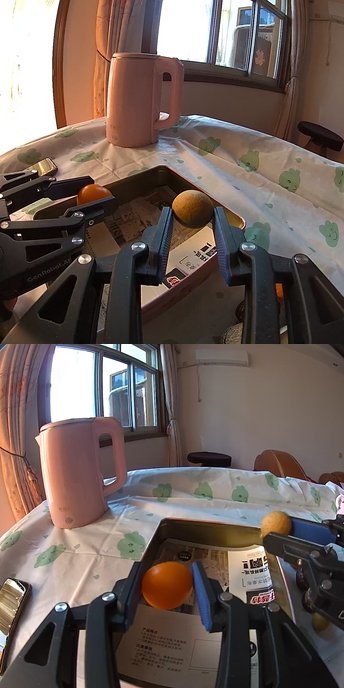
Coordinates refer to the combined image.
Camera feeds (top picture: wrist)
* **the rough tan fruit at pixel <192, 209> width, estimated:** 1.0 in.
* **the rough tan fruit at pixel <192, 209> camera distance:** 4.3 in.
